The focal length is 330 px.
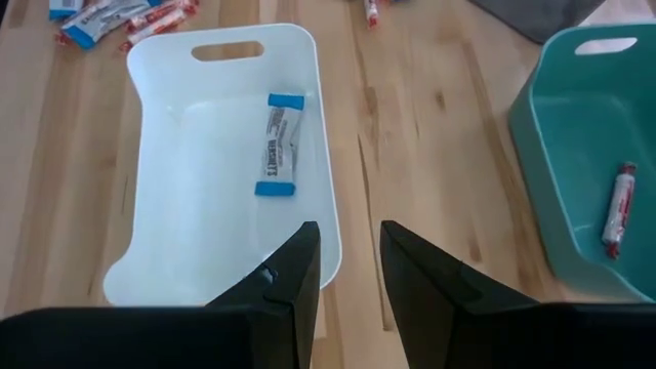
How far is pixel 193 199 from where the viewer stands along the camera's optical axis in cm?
28.1

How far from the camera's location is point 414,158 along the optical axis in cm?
30.0

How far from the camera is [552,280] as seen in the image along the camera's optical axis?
0.265m

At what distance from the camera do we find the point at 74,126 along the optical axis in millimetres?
309

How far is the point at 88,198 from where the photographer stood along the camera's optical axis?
286 millimetres

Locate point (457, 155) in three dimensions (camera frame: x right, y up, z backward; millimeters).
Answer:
(119, 23, -301)

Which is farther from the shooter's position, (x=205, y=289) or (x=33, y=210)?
(x=33, y=210)

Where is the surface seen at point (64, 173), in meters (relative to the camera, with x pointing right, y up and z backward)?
(-0.233, 0.006, -0.293)

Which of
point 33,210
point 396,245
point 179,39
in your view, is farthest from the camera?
point 33,210

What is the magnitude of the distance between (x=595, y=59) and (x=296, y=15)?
277 millimetres

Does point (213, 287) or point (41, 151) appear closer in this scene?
point (213, 287)

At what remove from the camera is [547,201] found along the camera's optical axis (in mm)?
253

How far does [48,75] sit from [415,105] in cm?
36.1

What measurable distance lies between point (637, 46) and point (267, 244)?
0.335 metres

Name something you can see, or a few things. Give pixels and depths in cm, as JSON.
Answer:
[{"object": "stick", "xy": [617, 209], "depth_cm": 27.1}]

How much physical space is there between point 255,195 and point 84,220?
148 millimetres

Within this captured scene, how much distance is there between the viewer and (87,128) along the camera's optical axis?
0.308m

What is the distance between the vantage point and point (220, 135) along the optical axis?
0.988 feet
